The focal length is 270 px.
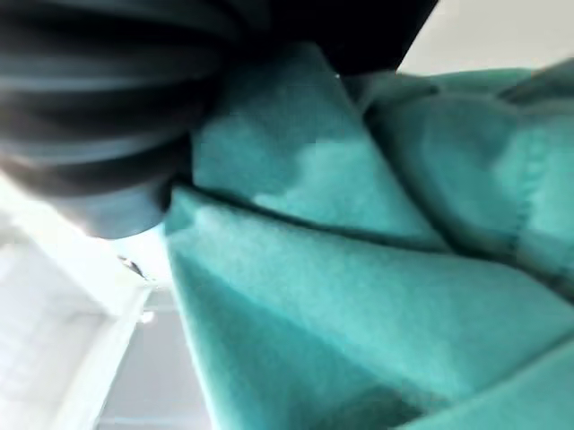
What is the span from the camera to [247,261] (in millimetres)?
72

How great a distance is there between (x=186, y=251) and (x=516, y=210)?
8.3cm

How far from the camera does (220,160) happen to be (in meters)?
0.077

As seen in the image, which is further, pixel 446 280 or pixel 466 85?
pixel 466 85

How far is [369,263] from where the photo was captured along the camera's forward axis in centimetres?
6.5

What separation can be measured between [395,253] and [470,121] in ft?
0.115

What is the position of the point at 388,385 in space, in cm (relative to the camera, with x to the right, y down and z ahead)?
(2.7, 3.9, 6.6)

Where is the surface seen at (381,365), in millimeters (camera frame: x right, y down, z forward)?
(25, 34, 65)

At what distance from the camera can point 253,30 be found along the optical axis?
7.1 centimetres

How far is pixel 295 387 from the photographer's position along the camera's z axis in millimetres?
70

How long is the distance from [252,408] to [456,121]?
0.281 feet

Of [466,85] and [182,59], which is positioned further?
[466,85]

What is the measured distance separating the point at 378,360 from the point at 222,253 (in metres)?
0.048

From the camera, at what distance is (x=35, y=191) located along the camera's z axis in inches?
2.72

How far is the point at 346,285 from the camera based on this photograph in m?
0.065

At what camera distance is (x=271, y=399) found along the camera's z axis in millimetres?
68

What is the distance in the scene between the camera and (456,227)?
0.220ft

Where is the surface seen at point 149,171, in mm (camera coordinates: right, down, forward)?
(-36, -15, 74)

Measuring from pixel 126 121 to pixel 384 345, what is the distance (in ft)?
0.256

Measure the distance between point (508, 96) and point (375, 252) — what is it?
5.6 centimetres
